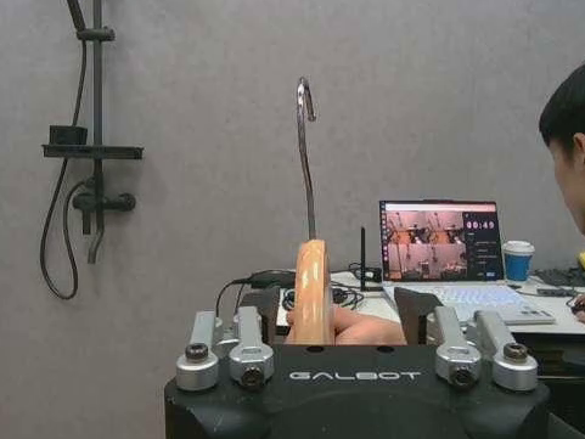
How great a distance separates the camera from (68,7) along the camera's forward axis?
1.511 meters

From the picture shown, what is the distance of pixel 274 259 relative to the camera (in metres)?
1.581

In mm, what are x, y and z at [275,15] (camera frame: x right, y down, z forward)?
(-54, -646, 1471)

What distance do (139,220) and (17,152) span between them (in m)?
0.457

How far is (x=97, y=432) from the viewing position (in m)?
1.707

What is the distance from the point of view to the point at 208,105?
1525mm

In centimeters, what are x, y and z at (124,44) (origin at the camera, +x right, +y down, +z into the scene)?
(-53.7, -56.2, 151.6)

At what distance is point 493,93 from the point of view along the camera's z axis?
145.7 cm

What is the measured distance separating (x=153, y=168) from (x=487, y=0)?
1186mm

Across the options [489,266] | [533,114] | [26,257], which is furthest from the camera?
[26,257]

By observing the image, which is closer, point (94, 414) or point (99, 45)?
point (99, 45)

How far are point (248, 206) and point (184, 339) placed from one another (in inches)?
19.87

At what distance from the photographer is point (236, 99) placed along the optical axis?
1.516 meters

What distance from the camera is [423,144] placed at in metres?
1.495

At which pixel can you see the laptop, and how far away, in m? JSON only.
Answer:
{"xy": [443, 246], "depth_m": 1.301}

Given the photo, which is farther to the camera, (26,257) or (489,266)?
(26,257)

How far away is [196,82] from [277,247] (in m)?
0.594

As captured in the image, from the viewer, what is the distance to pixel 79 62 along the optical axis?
1.534 metres
